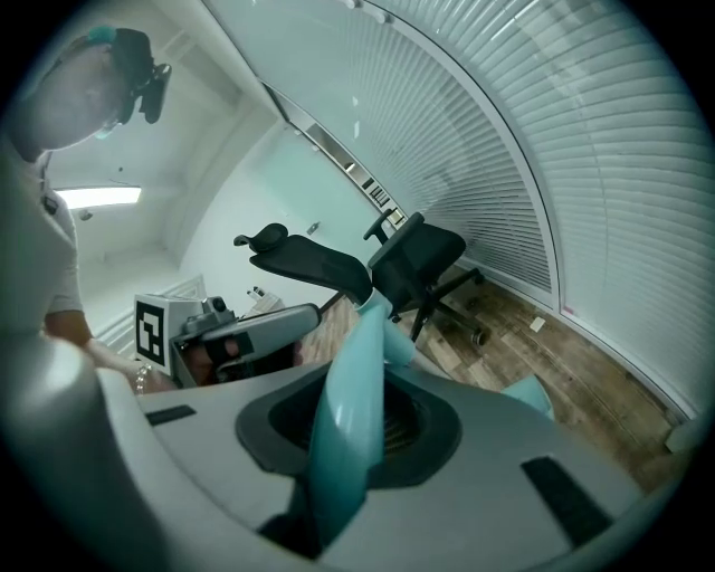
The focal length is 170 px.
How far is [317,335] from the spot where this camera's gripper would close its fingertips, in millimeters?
2165

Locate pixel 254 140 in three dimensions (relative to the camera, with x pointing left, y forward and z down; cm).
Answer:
(143.9, 169.5, -192.6)

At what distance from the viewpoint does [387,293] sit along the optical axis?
0.726 metres

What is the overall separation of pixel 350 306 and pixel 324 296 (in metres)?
0.562

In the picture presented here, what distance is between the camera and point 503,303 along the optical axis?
0.695 metres

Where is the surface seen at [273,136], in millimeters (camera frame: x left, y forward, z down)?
(1145, 1705, -1916)

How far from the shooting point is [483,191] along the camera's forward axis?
0.472m

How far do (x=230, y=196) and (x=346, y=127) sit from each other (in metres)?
2.081

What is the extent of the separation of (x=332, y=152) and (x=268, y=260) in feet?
6.420

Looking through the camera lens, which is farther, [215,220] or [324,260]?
[215,220]

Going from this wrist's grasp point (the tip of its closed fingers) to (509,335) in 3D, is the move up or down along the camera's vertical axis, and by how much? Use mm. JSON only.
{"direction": "down", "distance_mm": 190}

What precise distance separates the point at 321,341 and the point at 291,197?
186.7cm

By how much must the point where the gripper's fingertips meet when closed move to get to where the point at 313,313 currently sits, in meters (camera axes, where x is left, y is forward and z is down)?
(0.037, 0.052, -0.021)

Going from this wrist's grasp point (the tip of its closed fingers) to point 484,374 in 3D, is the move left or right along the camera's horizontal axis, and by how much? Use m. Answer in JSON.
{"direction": "right", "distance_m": 0.524}

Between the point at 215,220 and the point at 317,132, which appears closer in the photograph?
the point at 317,132

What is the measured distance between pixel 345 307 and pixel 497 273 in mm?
1725

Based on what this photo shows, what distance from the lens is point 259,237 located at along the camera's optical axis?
83.1 centimetres

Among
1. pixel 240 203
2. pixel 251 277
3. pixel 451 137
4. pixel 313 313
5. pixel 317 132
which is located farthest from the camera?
pixel 251 277

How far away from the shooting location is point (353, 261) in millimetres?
1006

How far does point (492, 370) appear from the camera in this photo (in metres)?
0.535

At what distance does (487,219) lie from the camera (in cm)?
55.9

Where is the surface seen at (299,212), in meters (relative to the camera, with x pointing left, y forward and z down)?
(0.775, 2.069, -0.886)

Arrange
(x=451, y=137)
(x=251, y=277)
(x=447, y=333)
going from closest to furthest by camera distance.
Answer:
1. (x=451, y=137)
2. (x=447, y=333)
3. (x=251, y=277)

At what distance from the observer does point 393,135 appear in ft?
1.995

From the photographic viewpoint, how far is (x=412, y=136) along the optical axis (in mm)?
529

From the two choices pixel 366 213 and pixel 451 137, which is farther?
pixel 366 213

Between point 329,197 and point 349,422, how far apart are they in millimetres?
2295
